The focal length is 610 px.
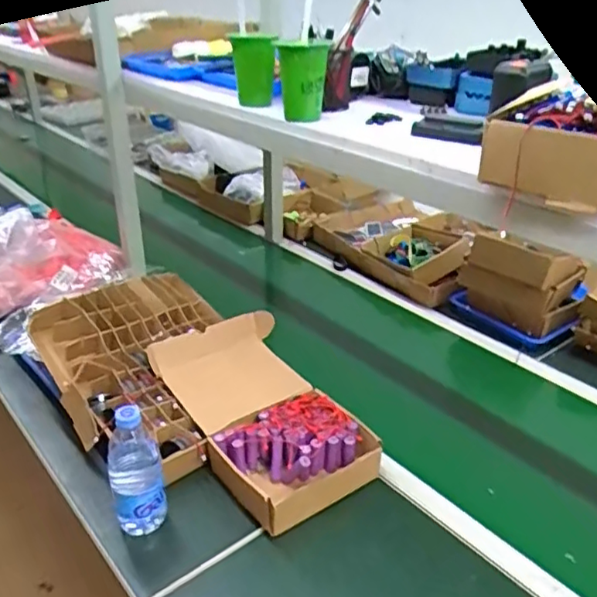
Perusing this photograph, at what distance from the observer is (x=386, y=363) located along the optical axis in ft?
5.64

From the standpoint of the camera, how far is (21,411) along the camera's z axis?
1.09 m

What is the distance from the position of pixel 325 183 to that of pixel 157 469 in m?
1.67

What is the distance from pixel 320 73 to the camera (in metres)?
0.99

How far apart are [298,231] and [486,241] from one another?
0.76 metres

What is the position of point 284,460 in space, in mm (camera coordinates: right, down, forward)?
(-21, 252, 957)

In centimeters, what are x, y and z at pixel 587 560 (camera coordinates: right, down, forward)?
(56.8, 51.5, 120.9)

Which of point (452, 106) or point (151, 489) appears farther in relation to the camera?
point (452, 106)

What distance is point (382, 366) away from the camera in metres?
1.73

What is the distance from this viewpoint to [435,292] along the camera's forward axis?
4.989 feet

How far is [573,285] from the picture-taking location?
1.42 metres

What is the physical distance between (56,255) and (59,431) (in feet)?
1.65

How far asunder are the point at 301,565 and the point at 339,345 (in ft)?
3.11

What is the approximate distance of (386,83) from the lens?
1.20 meters

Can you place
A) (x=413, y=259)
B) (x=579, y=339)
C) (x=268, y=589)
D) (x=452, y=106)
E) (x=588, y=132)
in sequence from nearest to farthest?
1. (x=588, y=132)
2. (x=268, y=589)
3. (x=452, y=106)
4. (x=579, y=339)
5. (x=413, y=259)

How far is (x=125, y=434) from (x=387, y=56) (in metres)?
0.86

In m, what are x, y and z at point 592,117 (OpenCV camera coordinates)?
(0.294, -0.181, 0.615)

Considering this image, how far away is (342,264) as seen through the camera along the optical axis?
171.5 cm

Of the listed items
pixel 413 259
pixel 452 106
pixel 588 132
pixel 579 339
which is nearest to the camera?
pixel 588 132

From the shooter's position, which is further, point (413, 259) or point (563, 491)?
point (413, 259)

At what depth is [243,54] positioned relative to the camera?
1.05 meters

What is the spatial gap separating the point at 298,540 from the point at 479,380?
770 millimetres

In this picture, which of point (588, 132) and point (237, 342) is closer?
point (588, 132)
